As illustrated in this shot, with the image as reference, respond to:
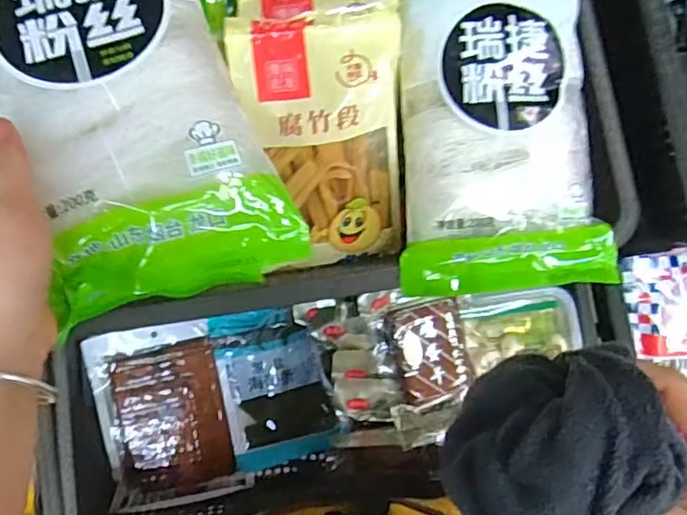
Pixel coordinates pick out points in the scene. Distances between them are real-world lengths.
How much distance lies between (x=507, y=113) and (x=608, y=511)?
26.9 cm

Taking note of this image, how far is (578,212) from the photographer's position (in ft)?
1.435

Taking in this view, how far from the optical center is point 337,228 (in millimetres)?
469

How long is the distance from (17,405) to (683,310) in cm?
68.0

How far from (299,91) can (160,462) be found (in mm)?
482

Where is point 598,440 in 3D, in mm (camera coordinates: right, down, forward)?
(100, 72, 245)

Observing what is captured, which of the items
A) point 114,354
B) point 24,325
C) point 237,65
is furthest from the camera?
point 114,354

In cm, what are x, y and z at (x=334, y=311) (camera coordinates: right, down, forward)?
(-1.1, 5.8, 63.3)

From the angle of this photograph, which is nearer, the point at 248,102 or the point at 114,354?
the point at 248,102

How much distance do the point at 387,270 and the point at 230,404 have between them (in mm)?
306

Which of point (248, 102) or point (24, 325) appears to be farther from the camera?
point (248, 102)

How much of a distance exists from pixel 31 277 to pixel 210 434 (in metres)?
0.468

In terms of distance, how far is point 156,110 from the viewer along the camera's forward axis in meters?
0.295

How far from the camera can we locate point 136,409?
66.0cm

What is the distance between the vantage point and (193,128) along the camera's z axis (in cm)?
29.3

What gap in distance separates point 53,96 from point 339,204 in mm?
232

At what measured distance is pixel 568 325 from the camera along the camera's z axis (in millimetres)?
678

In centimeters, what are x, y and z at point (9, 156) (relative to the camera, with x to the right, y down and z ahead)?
(-16.3, -4.9, 27.1)

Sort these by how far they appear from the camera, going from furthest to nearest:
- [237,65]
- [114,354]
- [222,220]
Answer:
1. [114,354]
2. [237,65]
3. [222,220]

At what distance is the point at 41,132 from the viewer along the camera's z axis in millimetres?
285

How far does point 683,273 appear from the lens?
0.690 m

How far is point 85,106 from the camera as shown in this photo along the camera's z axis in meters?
0.291

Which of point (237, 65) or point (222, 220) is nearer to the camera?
point (222, 220)
